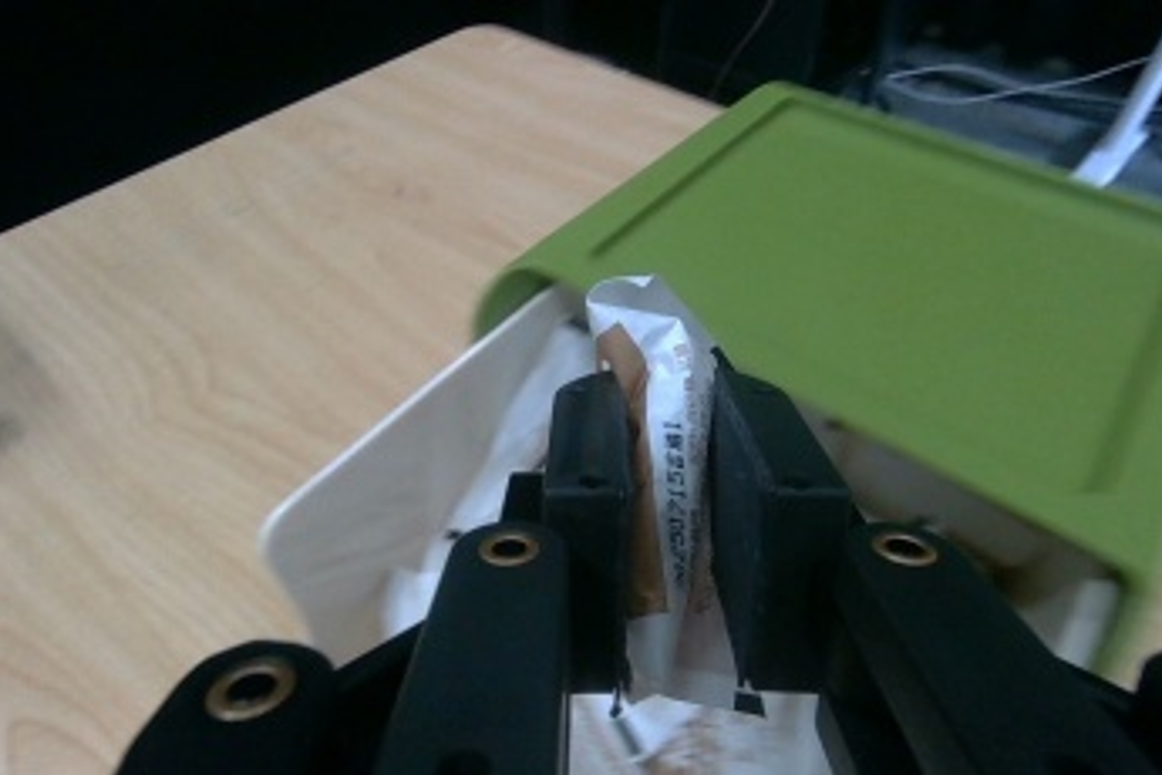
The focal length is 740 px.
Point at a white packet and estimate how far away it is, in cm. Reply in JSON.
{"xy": [648, 335], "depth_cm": 11.7}
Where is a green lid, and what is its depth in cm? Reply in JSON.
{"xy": [978, 301], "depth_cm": 17.0}
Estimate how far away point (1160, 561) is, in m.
0.120
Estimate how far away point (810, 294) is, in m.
0.172
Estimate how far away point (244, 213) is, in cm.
41.3
